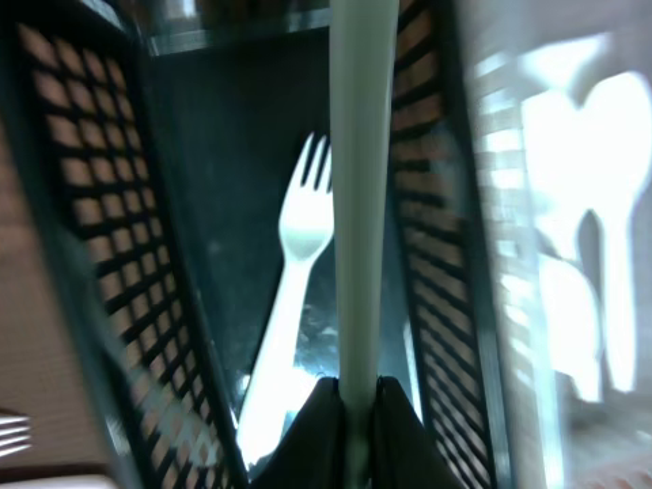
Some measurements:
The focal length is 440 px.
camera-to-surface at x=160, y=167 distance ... 7 inches
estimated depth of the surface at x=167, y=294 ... 7 inches
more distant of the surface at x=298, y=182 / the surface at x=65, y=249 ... the surface at x=298, y=182
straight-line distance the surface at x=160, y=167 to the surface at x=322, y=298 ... 4 inches
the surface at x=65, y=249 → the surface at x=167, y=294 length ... 2 inches
